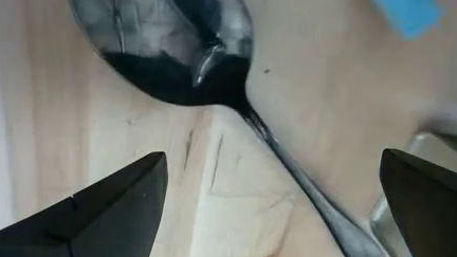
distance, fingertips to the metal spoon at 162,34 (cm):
5
